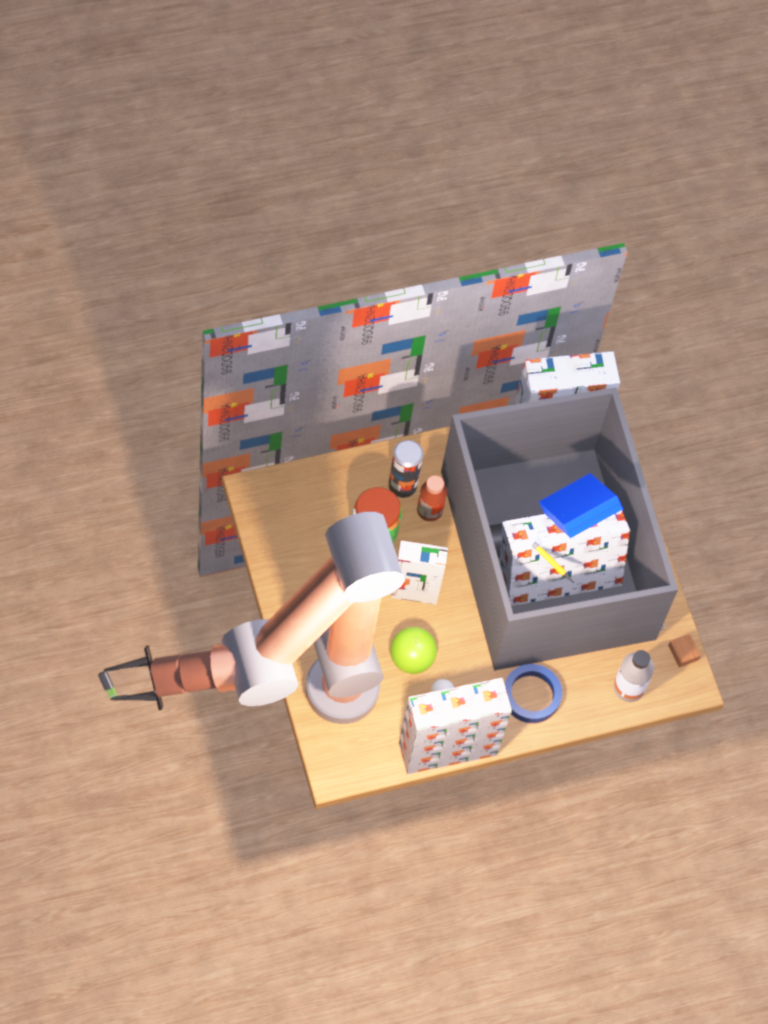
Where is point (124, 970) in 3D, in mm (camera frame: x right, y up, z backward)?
(-496, -877, -4875)

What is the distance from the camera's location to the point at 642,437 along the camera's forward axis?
5.46 metres

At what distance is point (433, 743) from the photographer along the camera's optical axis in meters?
4.28

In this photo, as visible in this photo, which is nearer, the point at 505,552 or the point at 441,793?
the point at 505,552

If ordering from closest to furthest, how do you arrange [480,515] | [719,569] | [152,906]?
1. [480,515]
2. [152,906]
3. [719,569]

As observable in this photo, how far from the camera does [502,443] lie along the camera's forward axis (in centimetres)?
458.3

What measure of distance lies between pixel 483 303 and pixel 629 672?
0.70 meters

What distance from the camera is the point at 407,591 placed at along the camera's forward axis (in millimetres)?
4504

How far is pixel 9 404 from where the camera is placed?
5387 mm

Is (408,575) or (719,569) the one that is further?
(719,569)

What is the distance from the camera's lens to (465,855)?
502.6cm

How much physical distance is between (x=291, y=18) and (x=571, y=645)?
6.695 feet

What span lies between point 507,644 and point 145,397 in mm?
1340

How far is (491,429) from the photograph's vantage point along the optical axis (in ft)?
14.83

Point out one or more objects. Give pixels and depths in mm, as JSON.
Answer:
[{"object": "block", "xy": [684, 650], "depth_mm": 4511}, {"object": "bottle", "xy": [432, 499], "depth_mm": 4538}]

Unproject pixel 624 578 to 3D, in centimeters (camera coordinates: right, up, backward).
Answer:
(43.3, -12.0, -458.6)

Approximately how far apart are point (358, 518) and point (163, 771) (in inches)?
51.02

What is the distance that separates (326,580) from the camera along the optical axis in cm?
395.0
